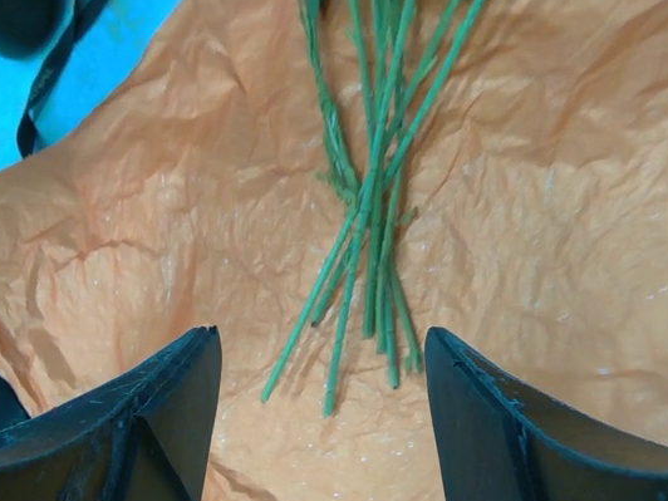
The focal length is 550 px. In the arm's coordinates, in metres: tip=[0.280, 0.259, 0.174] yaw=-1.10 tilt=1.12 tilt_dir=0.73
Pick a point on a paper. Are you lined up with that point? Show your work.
Paper: at (633, 245)
Spot straight below the gripper: (462, 352)
Gap right in the image ≈ 0.084 m
Gap up in the image ≈ 0.047 m
Image right, in the arm's axes = (cos(yaw), sin(yaw)) = (cos(-1.10), sin(-1.10)) = (0.454, -0.891)
Image up, in the arm's axes = (-sin(yaw), cos(yaw)) = (0.891, 0.454)
Move = gap right × image right + gap up × image up = 0.084 × (0.454, -0.891) + 0.047 × (0.891, 0.454) = (0.080, -0.054) m
Goal = tip + move = (0.280, 0.259) + (0.080, -0.054) = (0.360, 0.205) m
Length of the move = √(0.080² + (-0.054)²) = 0.097 m
Lined up (within 0.02 m)? 0.097 ≥ 0.02, so no
